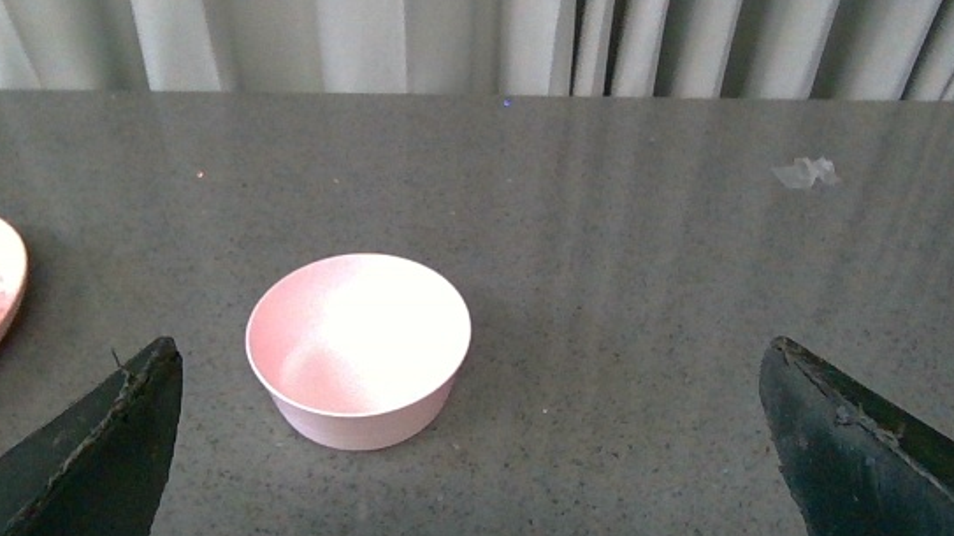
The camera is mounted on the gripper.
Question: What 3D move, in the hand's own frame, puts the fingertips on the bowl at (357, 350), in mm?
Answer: Go 43 millimetres to the left, 221 millimetres down and 245 millimetres forward.

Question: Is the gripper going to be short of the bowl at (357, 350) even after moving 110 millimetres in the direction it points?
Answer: Yep.

